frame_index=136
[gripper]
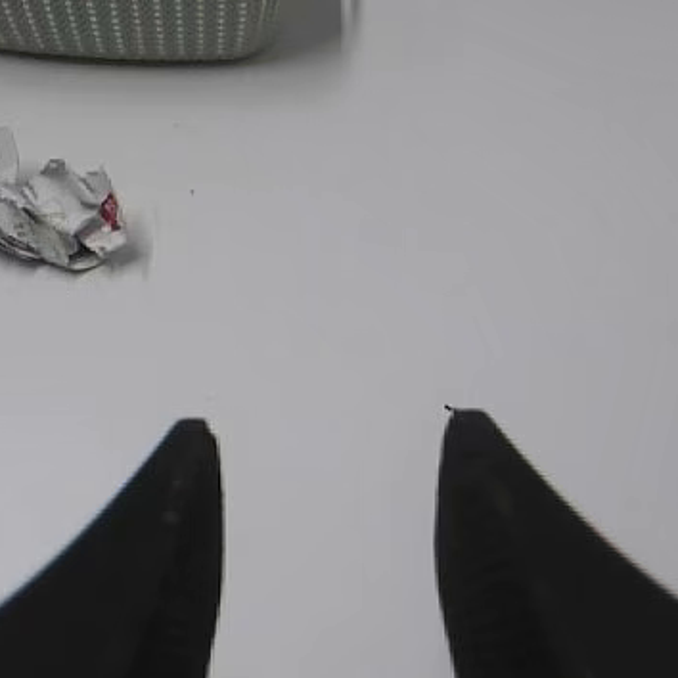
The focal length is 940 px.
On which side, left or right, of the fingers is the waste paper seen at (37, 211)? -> left
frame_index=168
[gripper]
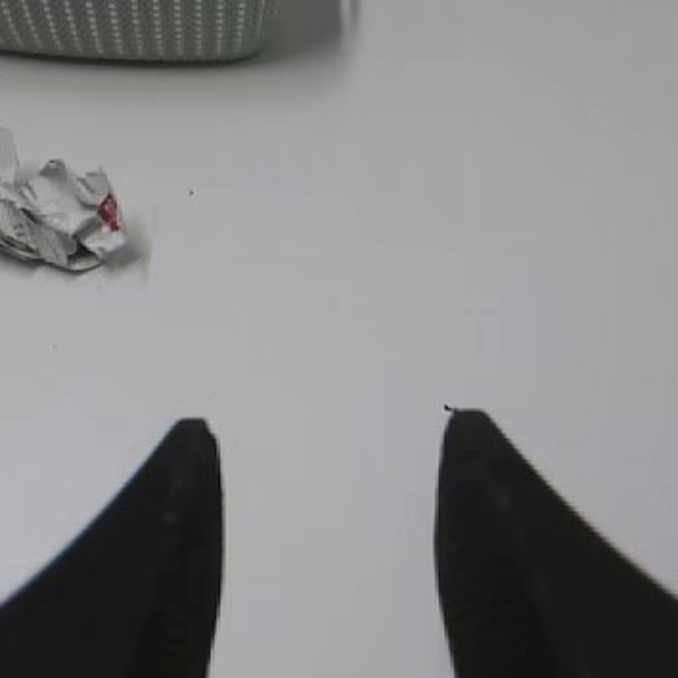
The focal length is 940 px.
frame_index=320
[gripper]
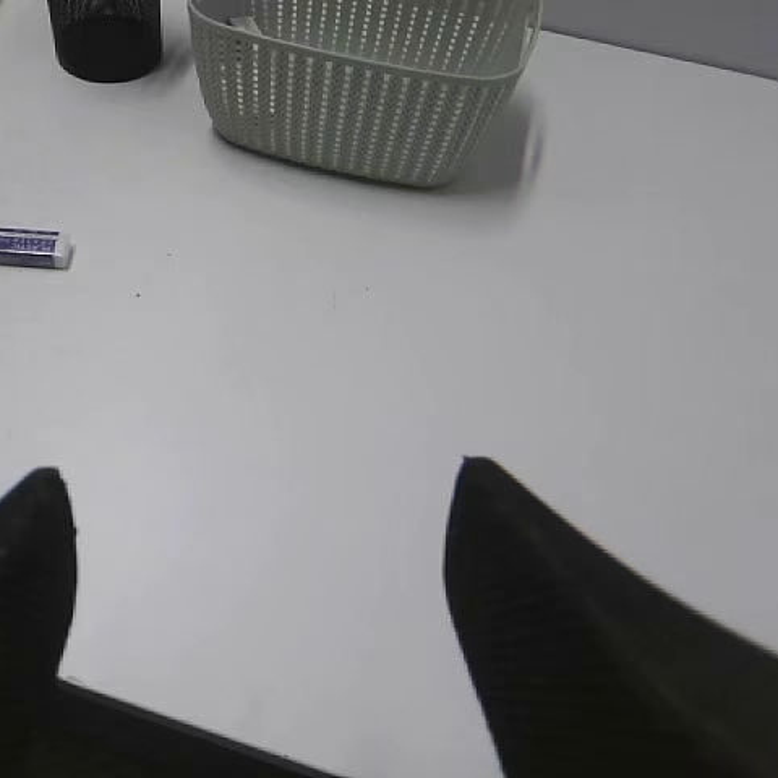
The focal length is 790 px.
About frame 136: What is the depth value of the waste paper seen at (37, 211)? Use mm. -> 408
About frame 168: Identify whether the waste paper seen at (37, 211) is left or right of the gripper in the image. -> left
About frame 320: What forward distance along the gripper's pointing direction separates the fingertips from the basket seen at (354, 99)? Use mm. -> 381
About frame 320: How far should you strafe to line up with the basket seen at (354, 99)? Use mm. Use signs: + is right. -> 58
